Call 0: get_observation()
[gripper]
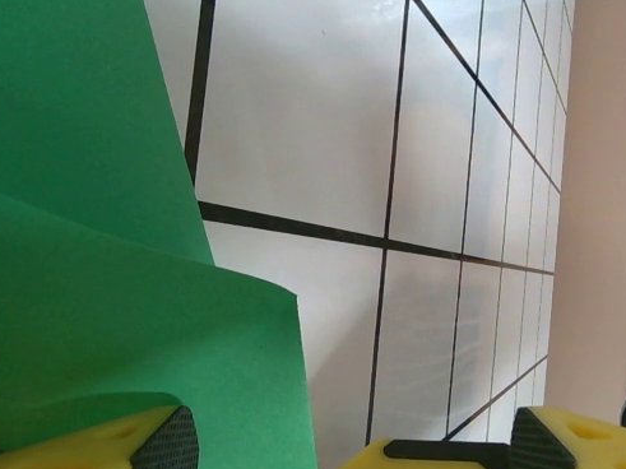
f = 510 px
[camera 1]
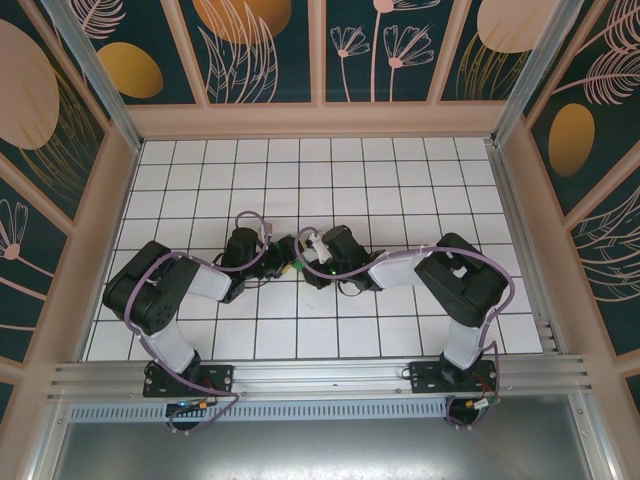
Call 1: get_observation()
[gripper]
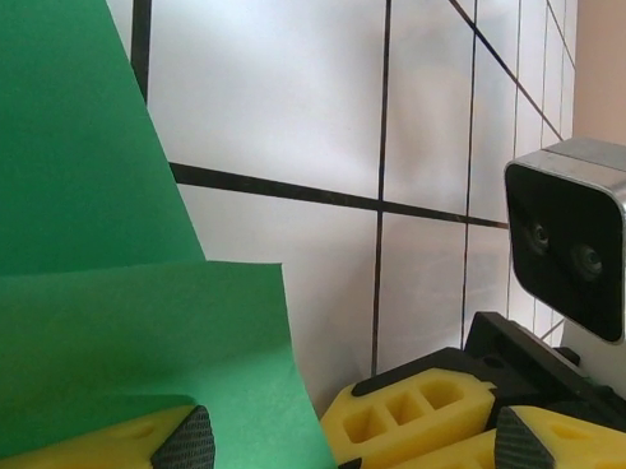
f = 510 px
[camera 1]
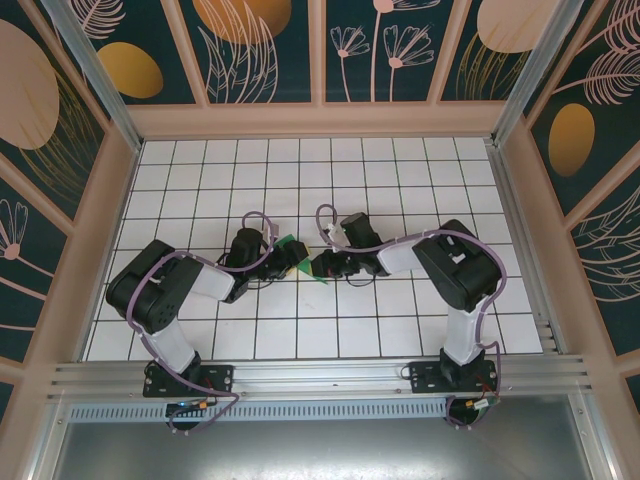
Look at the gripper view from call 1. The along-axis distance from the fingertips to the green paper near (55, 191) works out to 0.006m.
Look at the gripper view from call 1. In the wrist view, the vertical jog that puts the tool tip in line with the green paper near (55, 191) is 0.045m up.
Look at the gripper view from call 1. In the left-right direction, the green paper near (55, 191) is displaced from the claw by 0.048m left.
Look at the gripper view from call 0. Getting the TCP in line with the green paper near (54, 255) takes 0.045m left and 0.038m up.
